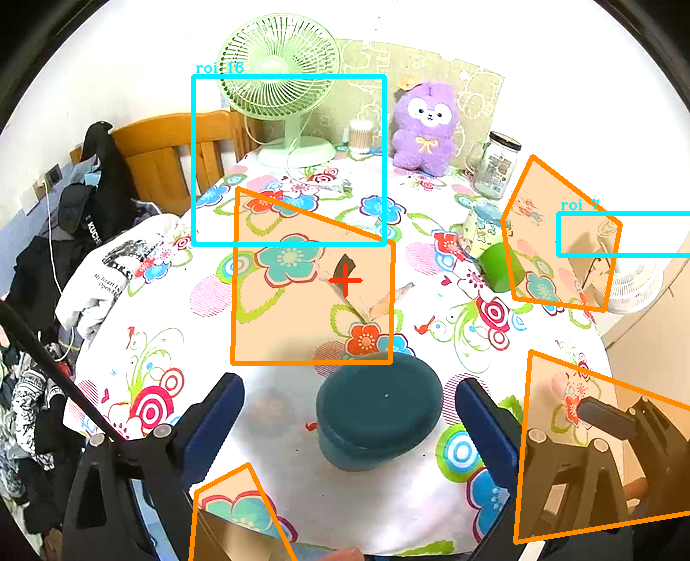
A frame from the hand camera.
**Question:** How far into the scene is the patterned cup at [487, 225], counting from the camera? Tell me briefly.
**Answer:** The patterned cup at [487, 225] sits 30.2 cm from the camera.

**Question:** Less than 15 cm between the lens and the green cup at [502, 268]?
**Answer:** no

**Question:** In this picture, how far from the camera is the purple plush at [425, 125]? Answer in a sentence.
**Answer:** Looking through the camera, the purple plush at [425, 125] is about 43.9 cm away.

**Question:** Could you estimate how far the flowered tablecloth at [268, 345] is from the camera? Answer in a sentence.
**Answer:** The camera sees the flowered tablecloth at [268, 345] at a depth of 24.6 cm.

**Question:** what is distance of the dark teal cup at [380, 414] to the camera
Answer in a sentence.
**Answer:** In camera coordinates, the dark teal cup at [380, 414] has a depth of 11.0 cm.

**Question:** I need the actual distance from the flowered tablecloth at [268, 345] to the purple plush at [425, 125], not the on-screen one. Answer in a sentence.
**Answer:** Taking depth into account, the flowered tablecloth at [268, 345] and the purple plush at [425, 125] are 50.4 cm apart.

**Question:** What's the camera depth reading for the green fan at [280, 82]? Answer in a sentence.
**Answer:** In camera coordinates, the green fan at [280, 82] has a depth of 31.3 cm.

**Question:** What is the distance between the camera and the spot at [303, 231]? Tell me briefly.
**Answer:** The spot at [303, 231] sits 35.4 cm from the camera.

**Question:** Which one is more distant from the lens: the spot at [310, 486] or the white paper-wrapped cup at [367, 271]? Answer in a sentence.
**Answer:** For the spot at [310, 486] versus the white paper-wrapped cup at [367, 271], the deeper object is the white paper-wrapped cup at [367, 271].

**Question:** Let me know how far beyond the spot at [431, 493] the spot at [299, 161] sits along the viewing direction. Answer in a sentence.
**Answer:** Behind the spot at [431, 493], at a greater camera distance, sits the spot at [299, 161], by 31.3 cm.

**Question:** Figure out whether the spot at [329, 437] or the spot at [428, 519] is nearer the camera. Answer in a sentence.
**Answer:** The nearer to the camera, of the spot at [428, 519] and the spot at [329, 437], is the spot at [329, 437].

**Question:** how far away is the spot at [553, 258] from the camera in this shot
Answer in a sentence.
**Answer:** The spot at [553, 258] lies at roughly 38.4 cm from the camera.

